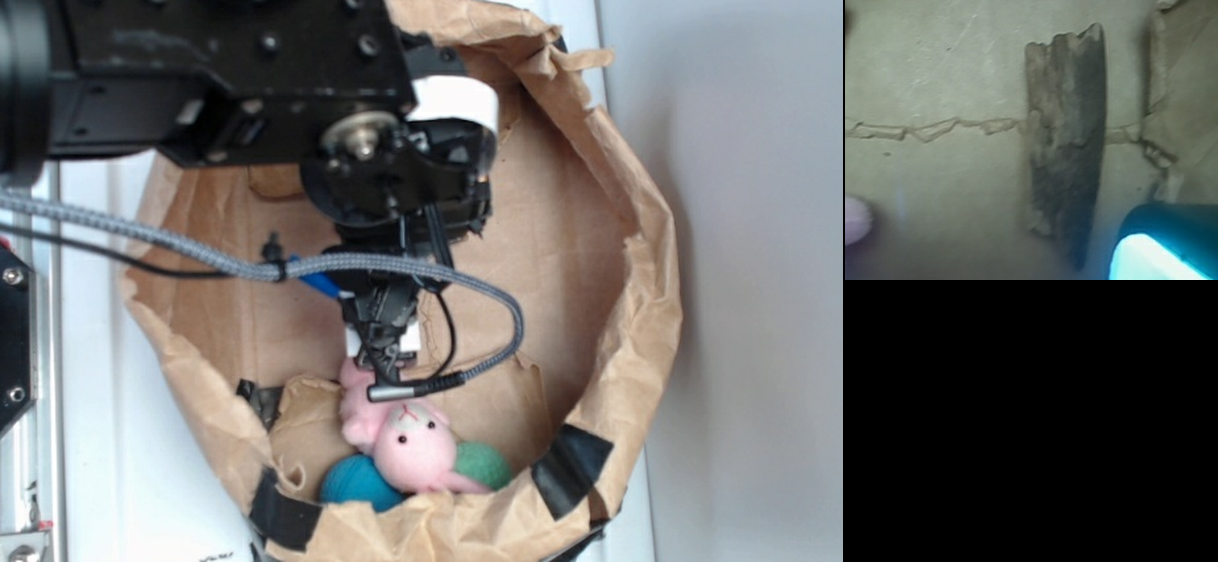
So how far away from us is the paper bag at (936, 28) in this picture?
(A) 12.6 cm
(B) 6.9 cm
A

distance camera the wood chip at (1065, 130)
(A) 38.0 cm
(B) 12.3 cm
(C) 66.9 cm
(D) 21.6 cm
B

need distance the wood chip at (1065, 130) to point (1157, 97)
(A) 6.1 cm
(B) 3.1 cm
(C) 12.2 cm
B

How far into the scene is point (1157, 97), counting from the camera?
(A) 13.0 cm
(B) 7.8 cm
A

